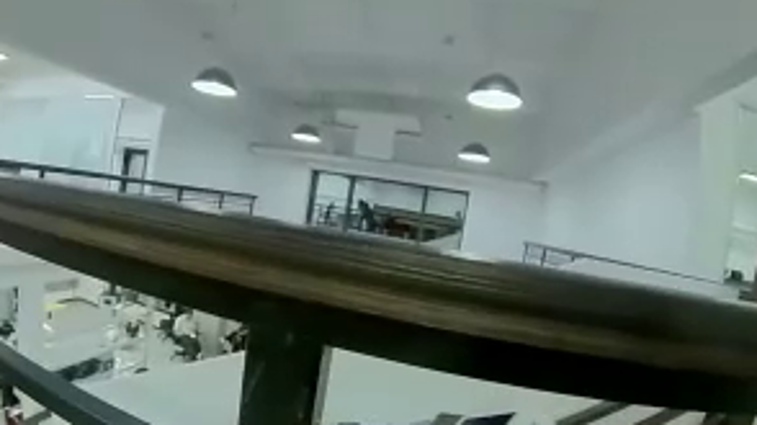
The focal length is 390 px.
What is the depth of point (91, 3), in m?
3.54
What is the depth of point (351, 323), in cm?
25.4
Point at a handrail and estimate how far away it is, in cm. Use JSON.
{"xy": [400, 289], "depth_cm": 24.5}
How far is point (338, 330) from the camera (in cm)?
25.7
